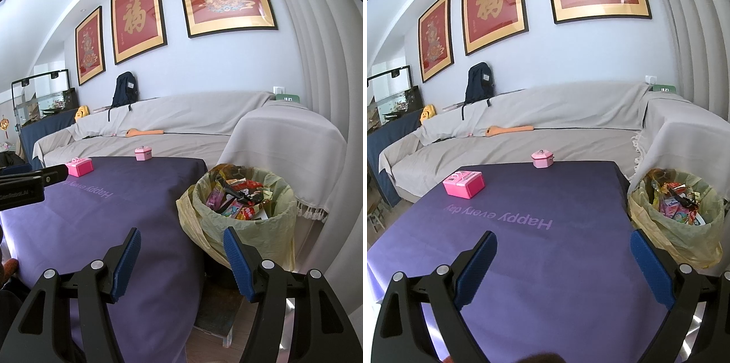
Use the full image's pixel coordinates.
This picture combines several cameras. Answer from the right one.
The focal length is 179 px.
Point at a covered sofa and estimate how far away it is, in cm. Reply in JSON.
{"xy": [564, 116], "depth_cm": 104.9}
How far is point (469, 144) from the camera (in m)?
1.122
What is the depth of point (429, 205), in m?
0.408
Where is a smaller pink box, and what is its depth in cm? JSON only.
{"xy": [543, 159], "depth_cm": 52.8}
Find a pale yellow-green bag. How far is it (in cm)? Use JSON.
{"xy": [689, 233], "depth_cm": 25.2}
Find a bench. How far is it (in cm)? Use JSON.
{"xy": [535, 262], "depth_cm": 24.1}
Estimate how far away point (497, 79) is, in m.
1.281
